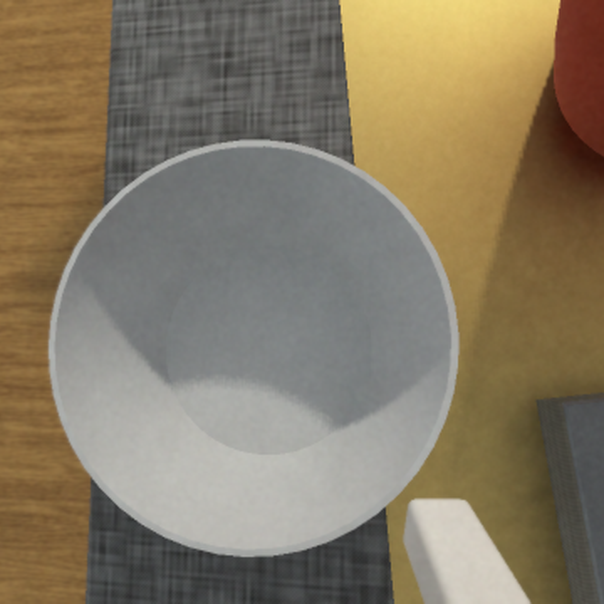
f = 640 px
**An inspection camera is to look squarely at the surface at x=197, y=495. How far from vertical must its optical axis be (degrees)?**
66 degrees.

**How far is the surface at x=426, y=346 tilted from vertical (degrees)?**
22 degrees.

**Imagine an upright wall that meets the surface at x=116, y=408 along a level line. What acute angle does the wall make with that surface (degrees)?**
24 degrees.

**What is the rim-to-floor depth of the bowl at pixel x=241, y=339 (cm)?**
3.7 centimeters.

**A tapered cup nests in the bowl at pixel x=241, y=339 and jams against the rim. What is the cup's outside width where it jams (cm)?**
9.3 centimeters.

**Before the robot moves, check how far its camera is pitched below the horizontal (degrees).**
81 degrees.

